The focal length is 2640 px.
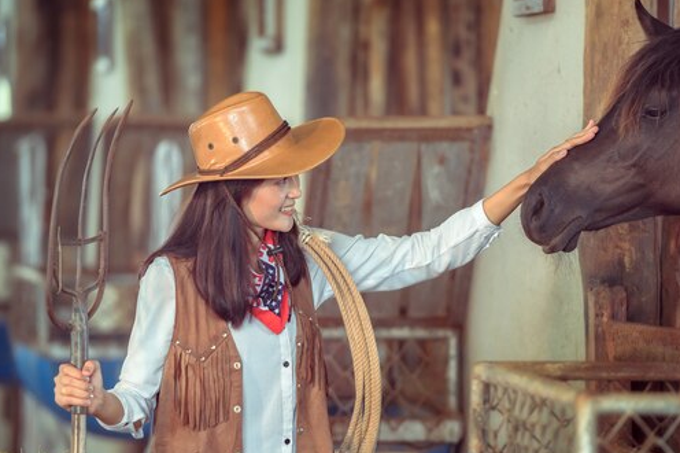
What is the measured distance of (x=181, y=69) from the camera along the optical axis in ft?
53.2

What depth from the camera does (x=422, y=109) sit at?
11655 mm

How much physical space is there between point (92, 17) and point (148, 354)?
49.1 feet

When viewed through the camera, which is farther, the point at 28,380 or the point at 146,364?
the point at 28,380

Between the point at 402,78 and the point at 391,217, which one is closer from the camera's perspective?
the point at 391,217

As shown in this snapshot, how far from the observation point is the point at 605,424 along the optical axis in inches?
267

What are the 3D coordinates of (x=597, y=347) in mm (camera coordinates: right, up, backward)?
(666, -314, -6822)

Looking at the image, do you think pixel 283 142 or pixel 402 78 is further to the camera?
pixel 402 78

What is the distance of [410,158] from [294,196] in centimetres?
353

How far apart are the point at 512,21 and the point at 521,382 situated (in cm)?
378

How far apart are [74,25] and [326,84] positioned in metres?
8.44

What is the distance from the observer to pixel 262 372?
5543 mm

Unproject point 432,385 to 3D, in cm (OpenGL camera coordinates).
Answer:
(34, -58, -963)

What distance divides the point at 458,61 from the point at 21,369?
11.8 ft

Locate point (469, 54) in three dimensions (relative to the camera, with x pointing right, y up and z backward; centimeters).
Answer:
(54, 72, -1109)

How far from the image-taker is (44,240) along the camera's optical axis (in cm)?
1571

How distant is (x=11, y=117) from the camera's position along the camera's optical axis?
1945cm

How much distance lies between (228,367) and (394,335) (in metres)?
3.78

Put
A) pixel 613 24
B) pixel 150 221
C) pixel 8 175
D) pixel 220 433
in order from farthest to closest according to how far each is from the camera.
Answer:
1. pixel 8 175
2. pixel 150 221
3. pixel 613 24
4. pixel 220 433

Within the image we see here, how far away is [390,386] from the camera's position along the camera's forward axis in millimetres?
9511

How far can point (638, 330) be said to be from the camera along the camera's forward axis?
21.3 feet

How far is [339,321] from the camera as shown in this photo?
9.23m

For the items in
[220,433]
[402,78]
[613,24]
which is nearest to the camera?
[220,433]
